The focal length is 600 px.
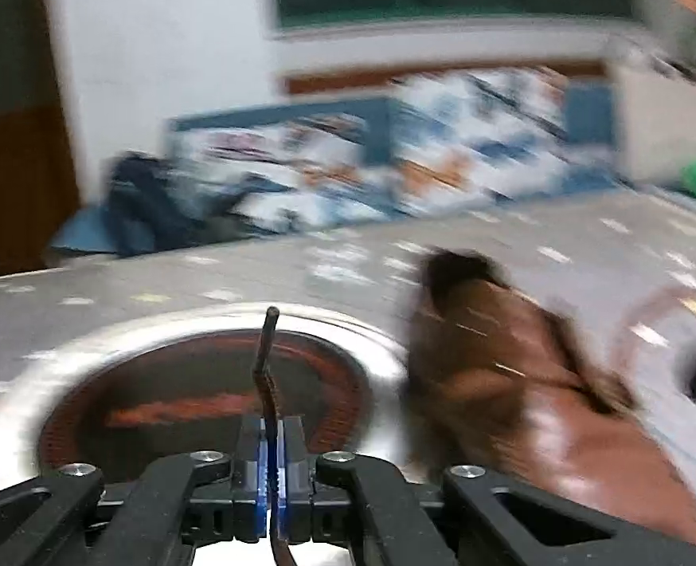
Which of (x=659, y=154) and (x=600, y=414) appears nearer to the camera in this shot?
(x=600, y=414)

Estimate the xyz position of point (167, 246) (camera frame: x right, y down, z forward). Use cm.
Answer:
(-41.8, -8.5, 133.1)

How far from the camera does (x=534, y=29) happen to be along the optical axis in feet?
8.531

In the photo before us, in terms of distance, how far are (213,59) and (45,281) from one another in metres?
1.595

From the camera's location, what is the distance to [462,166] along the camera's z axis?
1.886 m

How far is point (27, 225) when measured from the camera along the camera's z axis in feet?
7.481

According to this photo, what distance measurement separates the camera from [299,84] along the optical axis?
7.494 feet

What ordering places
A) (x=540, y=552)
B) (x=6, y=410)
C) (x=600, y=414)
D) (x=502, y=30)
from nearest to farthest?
(x=540, y=552)
(x=600, y=414)
(x=6, y=410)
(x=502, y=30)

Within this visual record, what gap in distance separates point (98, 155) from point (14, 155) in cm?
49.4

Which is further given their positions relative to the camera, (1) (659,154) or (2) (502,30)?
(2) (502,30)

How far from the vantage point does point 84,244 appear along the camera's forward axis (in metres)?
1.310

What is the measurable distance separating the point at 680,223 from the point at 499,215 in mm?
231

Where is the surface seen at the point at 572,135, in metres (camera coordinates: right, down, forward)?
(0.859, -0.550, 2.079)

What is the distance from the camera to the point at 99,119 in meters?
1.988

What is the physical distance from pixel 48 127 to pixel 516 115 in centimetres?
182.8

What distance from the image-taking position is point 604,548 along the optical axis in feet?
0.229

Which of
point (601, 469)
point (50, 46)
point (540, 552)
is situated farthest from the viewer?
point (50, 46)

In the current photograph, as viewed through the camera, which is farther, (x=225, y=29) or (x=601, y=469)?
(x=225, y=29)

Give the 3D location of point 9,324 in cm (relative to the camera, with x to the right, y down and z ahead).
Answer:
(-33.0, 4.1, 51.2)

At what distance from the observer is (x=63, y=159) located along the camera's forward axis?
2.032 m

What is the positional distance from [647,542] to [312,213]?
1742 mm

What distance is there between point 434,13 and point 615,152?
3.720 ft

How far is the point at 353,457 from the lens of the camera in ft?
0.385
